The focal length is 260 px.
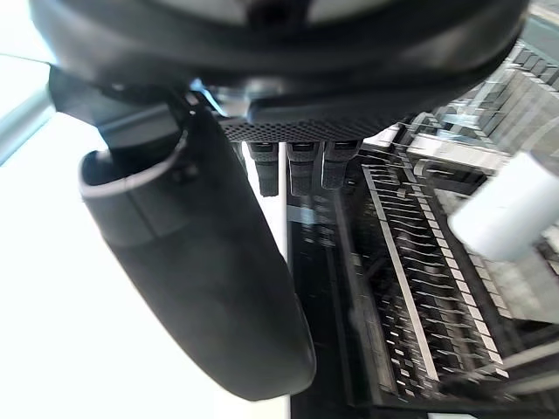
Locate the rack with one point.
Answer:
(410, 289)

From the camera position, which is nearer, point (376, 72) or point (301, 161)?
point (376, 72)

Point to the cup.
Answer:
(506, 210)

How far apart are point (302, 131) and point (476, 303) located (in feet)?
1.586

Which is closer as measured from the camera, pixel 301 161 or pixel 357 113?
pixel 357 113

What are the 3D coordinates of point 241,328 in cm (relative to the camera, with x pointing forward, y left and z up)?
(6.2, 1.0, -2.7)

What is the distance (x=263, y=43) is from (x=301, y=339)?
0.070 m

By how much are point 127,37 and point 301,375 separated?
0.283 feet

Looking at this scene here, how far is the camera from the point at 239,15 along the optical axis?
0.038m

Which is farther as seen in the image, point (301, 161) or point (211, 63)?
point (301, 161)

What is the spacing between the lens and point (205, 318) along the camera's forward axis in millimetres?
58

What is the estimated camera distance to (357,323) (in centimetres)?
35.6

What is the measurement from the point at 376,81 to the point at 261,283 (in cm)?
4.7

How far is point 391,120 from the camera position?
0.064 metres

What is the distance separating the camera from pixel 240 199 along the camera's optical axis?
0.055m

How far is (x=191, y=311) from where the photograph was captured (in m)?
0.057

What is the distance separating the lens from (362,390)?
301 millimetres

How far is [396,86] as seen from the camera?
4.9 cm

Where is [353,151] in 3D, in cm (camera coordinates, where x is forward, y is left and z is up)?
(13.1, -3.5, 3.1)
